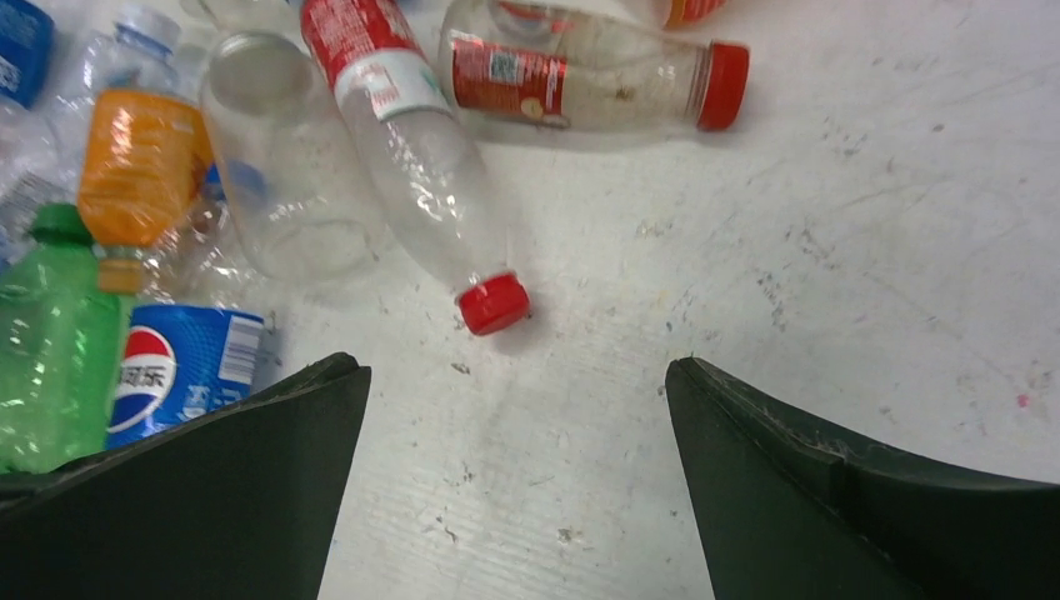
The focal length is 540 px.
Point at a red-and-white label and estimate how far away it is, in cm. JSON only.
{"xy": [505, 78], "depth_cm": 25.9}
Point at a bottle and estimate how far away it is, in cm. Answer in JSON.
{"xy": [418, 149], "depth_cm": 24.9}
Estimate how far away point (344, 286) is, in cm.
31.0
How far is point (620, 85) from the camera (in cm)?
25.5
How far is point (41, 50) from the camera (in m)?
0.389
